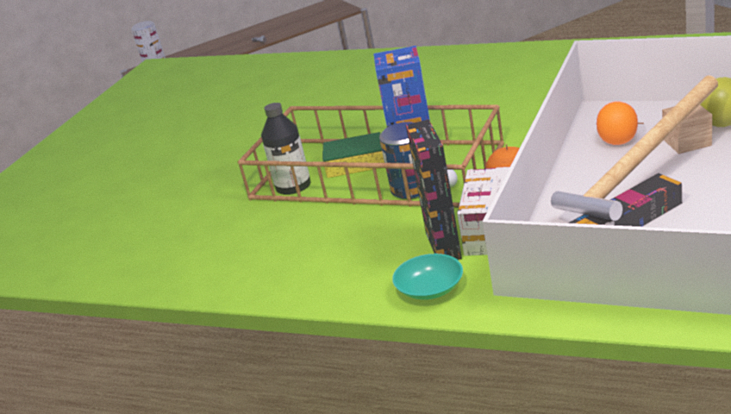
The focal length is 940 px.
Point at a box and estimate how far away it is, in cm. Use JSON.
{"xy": [434, 188], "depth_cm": 131.5}
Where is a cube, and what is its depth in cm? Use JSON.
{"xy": [691, 131], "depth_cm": 149.8}
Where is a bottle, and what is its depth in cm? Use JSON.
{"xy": [284, 149], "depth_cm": 160.8}
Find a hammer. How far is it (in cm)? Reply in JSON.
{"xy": [627, 163], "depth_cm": 137.3}
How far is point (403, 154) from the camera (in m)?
1.51
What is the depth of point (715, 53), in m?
1.60
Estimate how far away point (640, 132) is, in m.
1.60
